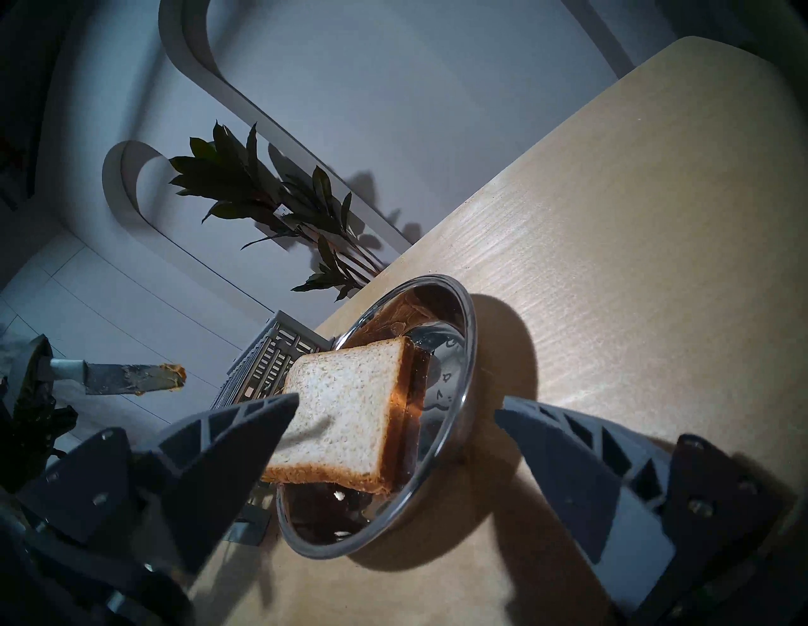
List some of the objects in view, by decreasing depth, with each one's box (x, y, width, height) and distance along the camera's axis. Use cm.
- green leafy plant: [170, 122, 213, 178]; 149.7 cm
- gray plastic basket: [211, 311, 122, 98]; 36.1 cm
- white bread slice: [263, 337, 151, 156]; 21.4 cm
- metal bowl: [276, 275, 201, 284]; 18.4 cm

